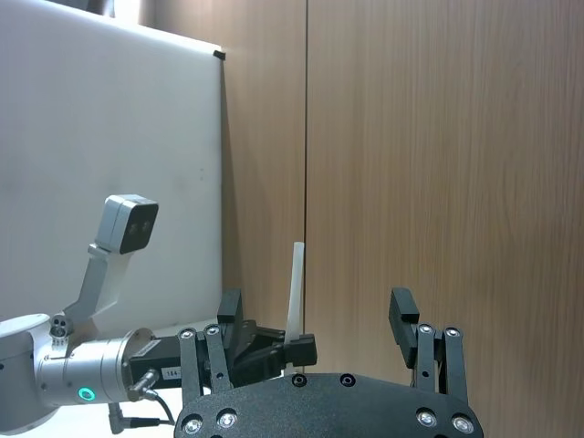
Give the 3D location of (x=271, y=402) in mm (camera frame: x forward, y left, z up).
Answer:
(113, 7, -58)

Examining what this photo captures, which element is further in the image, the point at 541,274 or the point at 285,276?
the point at 285,276

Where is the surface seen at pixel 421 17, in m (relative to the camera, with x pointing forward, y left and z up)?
(0.413, -0.148, 0.235)

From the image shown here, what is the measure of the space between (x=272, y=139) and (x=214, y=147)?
232 mm

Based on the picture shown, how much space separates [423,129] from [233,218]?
538 millimetres

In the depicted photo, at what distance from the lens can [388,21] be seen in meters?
0.453

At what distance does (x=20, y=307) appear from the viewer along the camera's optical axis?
2.226 feet

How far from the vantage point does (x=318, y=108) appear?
22.67 inches

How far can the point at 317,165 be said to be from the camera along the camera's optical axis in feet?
1.937

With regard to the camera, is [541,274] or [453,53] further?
[453,53]

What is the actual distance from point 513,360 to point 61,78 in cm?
83.8

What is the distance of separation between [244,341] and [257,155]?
1.699 ft

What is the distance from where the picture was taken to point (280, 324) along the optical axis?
70.8 centimetres

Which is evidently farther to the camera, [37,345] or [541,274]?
[541,274]

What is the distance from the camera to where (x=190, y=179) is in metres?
0.843

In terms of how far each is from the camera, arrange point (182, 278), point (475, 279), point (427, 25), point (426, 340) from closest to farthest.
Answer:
point (426, 340) < point (475, 279) < point (427, 25) < point (182, 278)

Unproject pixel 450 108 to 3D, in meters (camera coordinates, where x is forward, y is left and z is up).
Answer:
(0.391, -0.172, 0.122)

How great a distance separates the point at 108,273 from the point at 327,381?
223 mm

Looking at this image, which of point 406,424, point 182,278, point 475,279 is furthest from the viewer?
point 182,278

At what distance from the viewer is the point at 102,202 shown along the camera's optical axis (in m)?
0.740

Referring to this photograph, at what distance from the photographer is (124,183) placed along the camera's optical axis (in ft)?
2.494

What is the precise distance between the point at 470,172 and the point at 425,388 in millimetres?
307

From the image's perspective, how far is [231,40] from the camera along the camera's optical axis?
0.806 m
